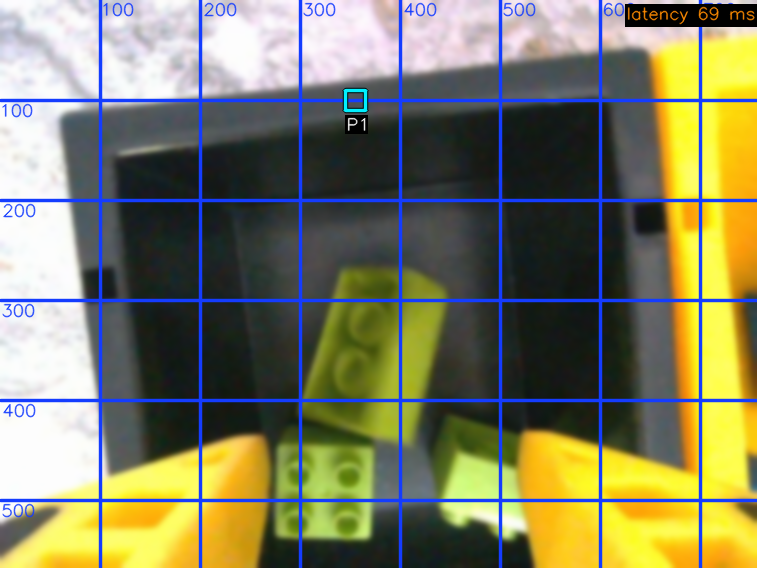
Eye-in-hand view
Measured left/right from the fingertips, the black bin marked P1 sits 0.8 centimetres to the left.
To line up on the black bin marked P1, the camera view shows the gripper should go up.
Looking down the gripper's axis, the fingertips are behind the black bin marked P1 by 3.4 centimetres.
